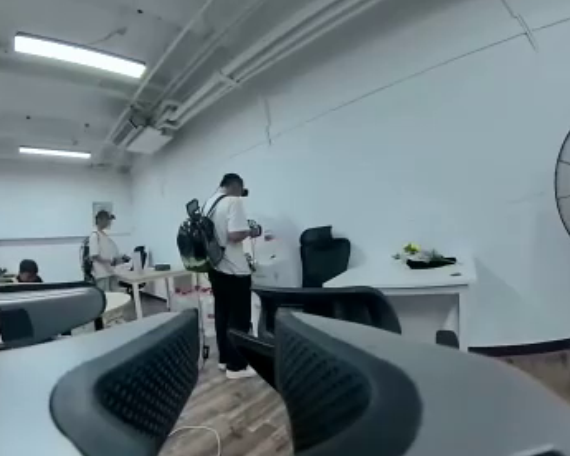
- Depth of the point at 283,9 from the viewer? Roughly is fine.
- 8 feet
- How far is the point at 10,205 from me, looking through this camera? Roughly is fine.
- 11 feet
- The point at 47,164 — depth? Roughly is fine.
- 13 feet
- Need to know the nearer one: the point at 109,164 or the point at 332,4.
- The point at 332,4
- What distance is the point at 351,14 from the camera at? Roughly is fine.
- 6 feet
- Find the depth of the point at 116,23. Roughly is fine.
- 6 feet
